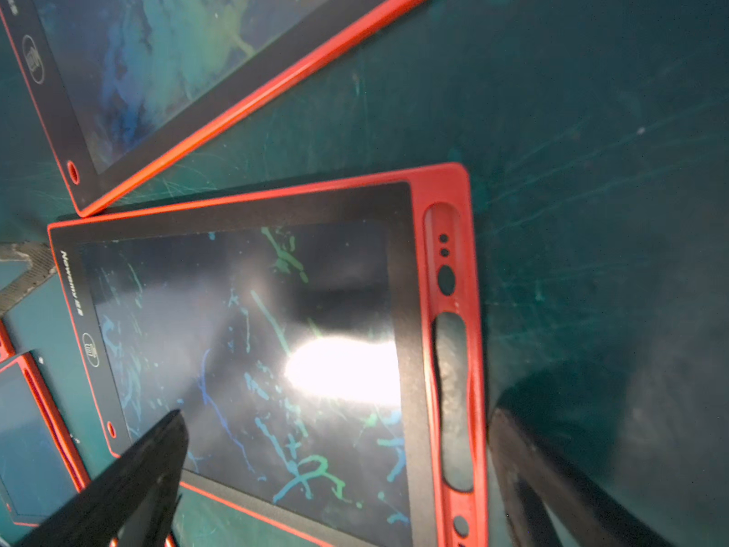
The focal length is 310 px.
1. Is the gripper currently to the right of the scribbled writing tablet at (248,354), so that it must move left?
yes
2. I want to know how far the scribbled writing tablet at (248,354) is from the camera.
about 0.132 metres
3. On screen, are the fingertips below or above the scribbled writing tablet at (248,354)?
below
